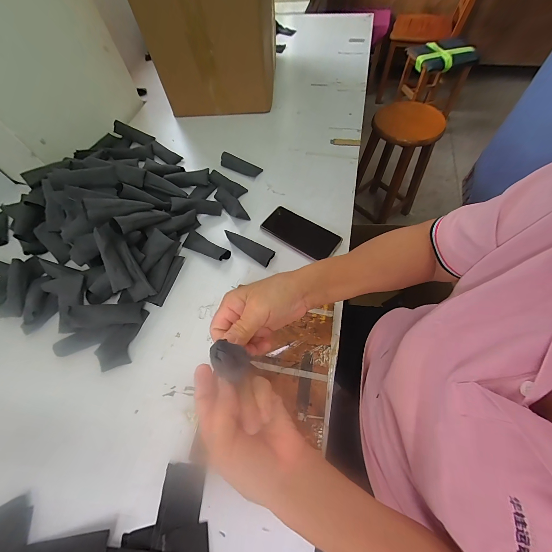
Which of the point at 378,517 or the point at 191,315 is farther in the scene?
the point at 191,315

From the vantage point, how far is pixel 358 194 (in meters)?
1.54

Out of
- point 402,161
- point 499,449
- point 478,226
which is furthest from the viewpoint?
point 402,161

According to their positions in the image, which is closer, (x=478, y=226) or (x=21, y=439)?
(x=478, y=226)

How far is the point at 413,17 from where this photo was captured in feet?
5.20

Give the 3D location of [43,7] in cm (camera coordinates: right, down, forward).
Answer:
(-49.3, -56.9, 54.0)

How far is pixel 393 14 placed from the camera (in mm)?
1665

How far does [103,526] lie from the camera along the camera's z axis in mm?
327

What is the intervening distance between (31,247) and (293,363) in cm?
59.8

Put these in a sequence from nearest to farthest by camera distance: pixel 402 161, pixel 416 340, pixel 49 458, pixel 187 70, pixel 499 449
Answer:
pixel 499 449, pixel 416 340, pixel 49 458, pixel 187 70, pixel 402 161

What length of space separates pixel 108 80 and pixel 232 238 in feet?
2.07

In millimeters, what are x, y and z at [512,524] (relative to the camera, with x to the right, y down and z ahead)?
(159, 167, 171)

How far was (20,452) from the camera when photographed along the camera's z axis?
0.38 metres

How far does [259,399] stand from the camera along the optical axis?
21.6cm

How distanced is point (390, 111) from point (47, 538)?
1.46 metres

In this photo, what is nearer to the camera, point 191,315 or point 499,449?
point 499,449

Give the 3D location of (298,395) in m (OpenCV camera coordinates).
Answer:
(0.034, 0.179, 0.382)

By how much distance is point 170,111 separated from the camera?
766 mm

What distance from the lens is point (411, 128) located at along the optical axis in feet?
3.54

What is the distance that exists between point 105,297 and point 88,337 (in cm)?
7.4

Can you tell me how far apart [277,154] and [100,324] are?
55.2 cm

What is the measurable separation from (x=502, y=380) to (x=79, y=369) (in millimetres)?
561

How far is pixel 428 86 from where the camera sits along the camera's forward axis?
5.538ft
